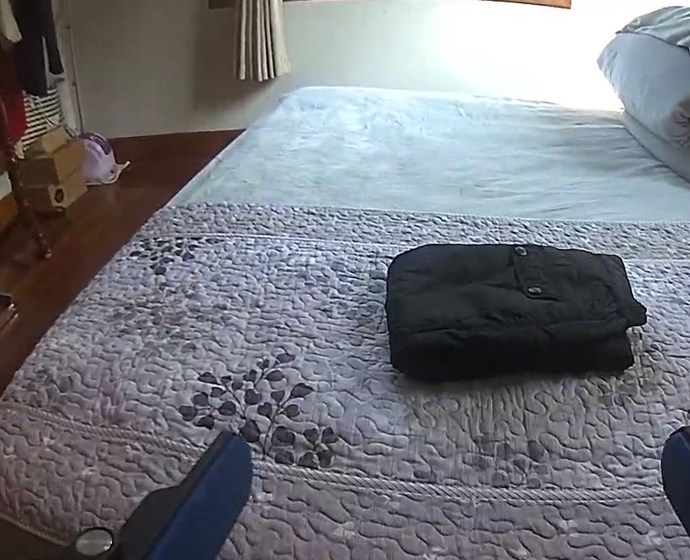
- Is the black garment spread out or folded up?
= It is folded up into a neat, compact bundle.
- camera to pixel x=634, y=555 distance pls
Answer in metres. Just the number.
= 0.38
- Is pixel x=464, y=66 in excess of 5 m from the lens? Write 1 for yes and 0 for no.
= 0
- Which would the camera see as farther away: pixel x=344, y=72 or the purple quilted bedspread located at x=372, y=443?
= pixel x=344, y=72
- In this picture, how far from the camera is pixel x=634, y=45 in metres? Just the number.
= 1.30
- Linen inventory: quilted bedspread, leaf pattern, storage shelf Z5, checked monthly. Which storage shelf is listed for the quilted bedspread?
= The inventory lists it under storage shelf Z5.
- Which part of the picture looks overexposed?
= The wall at the upper right is washed out by bright light.
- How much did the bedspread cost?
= The photo doesn't show a price, so I can't tell what it cost.
